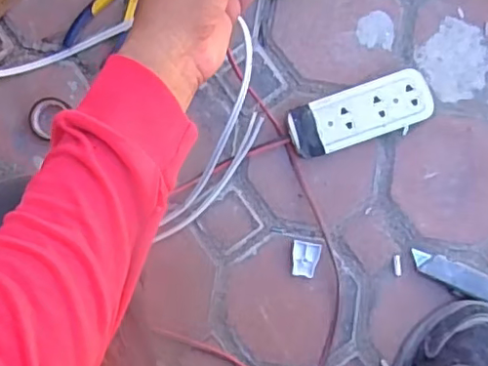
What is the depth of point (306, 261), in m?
0.65
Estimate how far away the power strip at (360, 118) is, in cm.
65.0
